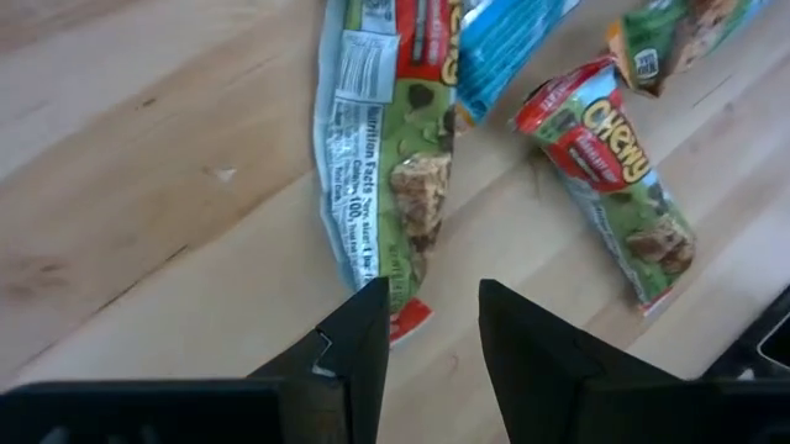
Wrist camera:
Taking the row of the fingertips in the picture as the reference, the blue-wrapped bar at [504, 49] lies above it.
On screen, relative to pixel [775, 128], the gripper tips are lower.
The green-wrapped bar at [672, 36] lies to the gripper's right.
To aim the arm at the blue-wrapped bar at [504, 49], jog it 0.9 in to the right and 2.5 in up.
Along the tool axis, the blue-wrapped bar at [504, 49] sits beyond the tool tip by 1.5 in.
